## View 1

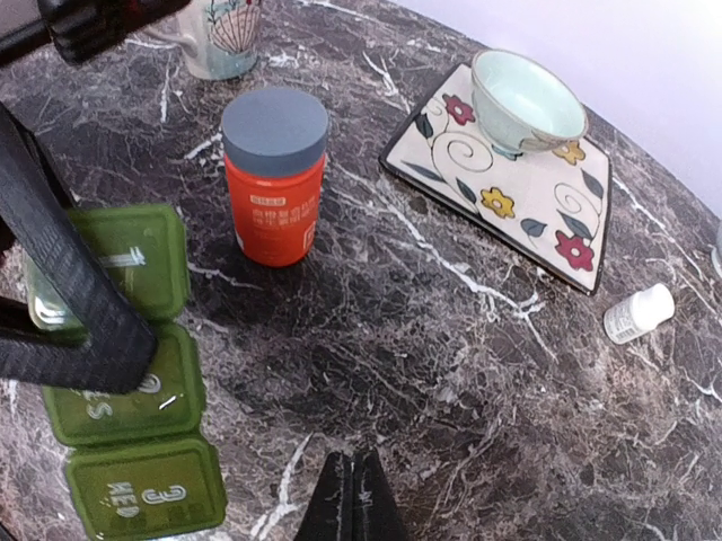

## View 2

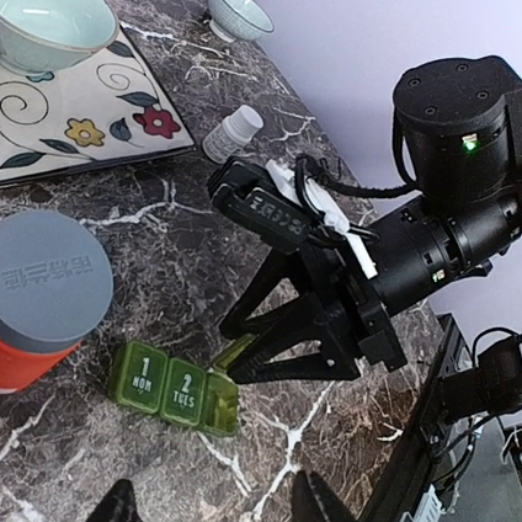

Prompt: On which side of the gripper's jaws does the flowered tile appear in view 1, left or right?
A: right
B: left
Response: A

